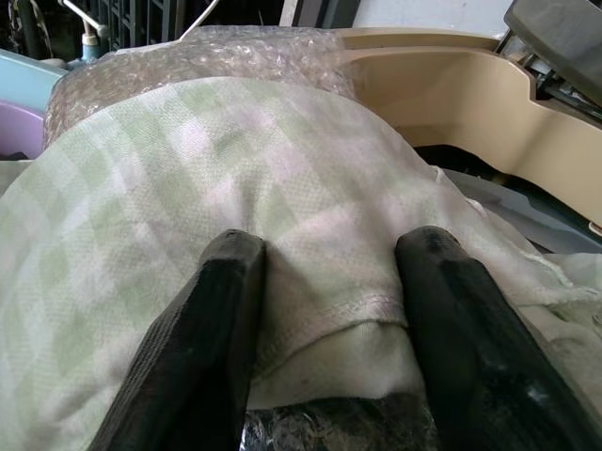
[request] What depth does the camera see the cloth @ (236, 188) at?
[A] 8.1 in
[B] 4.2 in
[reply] B
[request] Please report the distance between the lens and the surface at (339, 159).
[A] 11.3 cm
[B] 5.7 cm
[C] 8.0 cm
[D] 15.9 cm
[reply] A
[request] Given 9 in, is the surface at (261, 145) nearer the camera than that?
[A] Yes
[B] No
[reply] A
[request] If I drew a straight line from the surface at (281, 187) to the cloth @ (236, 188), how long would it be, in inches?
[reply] 0.5 in.
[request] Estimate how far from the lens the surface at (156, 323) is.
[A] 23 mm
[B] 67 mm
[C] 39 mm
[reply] B
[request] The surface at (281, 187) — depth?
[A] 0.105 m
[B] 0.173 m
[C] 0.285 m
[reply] A
